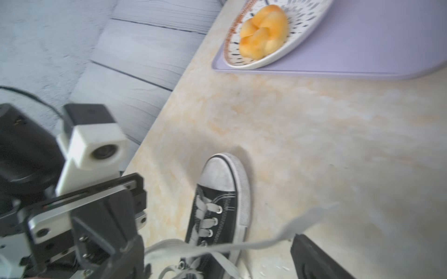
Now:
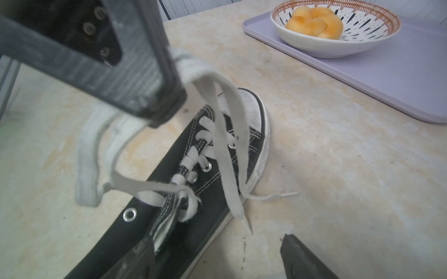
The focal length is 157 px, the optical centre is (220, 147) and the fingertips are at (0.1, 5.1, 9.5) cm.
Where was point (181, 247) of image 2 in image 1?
out of view
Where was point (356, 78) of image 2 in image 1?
[314, 72]
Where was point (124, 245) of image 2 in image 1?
out of view
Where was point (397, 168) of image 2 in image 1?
[372, 165]
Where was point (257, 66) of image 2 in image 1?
[232, 104]
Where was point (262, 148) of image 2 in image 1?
[238, 204]
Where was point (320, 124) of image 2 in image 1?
[290, 144]
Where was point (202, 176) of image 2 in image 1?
[209, 239]
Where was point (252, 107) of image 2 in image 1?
[223, 173]
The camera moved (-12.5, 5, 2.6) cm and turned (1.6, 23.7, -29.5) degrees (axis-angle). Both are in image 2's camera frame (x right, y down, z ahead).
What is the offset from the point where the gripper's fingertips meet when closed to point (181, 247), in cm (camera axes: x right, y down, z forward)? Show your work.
Same point in image 1: out of view, so can't triangulate
Depth ≈ 10.4 cm
Right of the camera ≈ -2.6 cm
Down from the camera ≈ 6.2 cm
Offset = (right, down, depth) − fingertips = (-2.6, 6.2, 10.4) − (0.1, 5.1, 9.5) = (-2.7, 1.1, 0.9) cm
Would closing now pinch that exact spot? maybe
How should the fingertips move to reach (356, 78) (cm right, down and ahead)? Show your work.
Same point in image 1: (314, 72)
Lens distortion: small
Corrected for the turn = (314, 72) rotated by (-1.6, -23.7, 29.5) degrees = (260, 120)
Disparity in x = 260 − 356 = -96 px
Pixels from centre = 260 − 220 = 40 px
Depth = (focal length × move right − pixels from centre × move ahead) / disparity = (157 × (-12.5) − 40 × 2.6) / (-96) = (-1962.5 − 104) / (-96) = -2066.5 / (-96) = 21.5 cm
Right of the camera ≈ 18.7 cm
Down from the camera ≈ -8.8 cm
Offset = (right, down, depth) − fingertips = (18.7, -8.8, 21.5) − (0.1, 5.1, 9.5) = (18.6, -13.9, 12.0) cm
Would closing now pinch that exact spot? no
